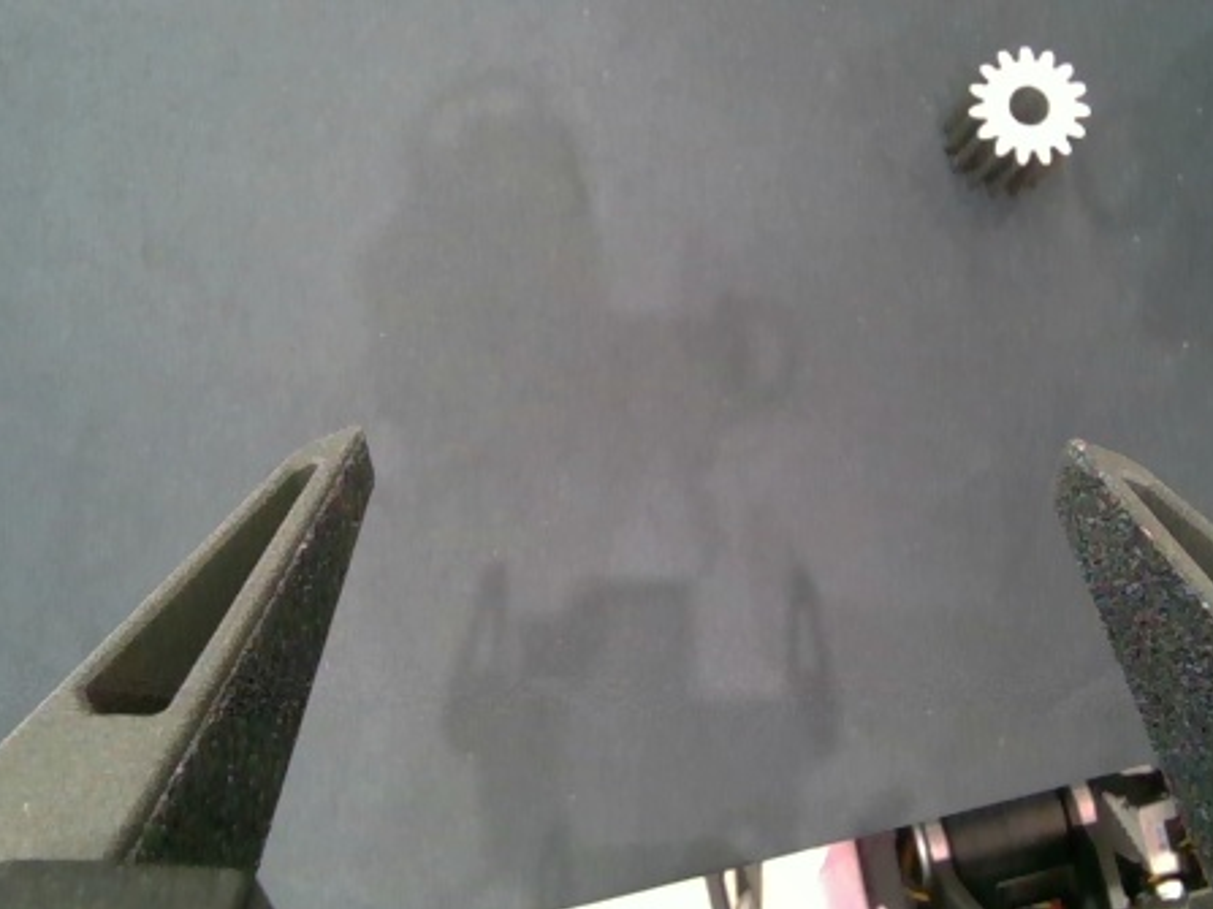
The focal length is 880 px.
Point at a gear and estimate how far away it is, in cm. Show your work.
Location: (1016, 126)
Opposite edges: (970, 91), (1070, 151)
Apparent span = sqrt((1070 - 970)^2 + (151 - 91)^2) = 117 px
Real span ≈ 4.1 cm
Distance from the camera = focal length * real span / apparent span = 880 * 4.1 / 117 = 30.8 cm
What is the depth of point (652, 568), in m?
0.314
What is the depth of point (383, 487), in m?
0.312
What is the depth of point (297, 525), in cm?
10.0
